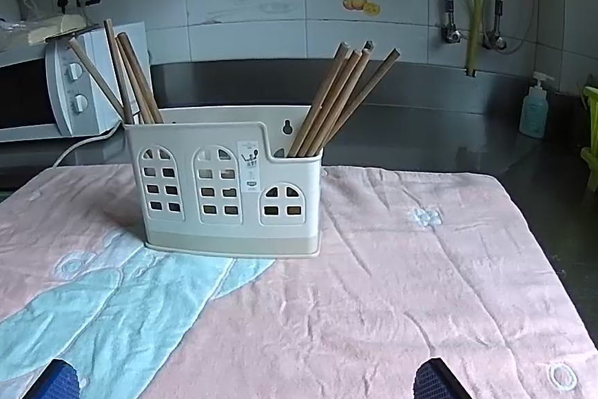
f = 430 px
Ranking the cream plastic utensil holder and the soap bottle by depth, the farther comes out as the soap bottle.
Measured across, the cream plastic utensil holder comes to 19.0 centimetres.
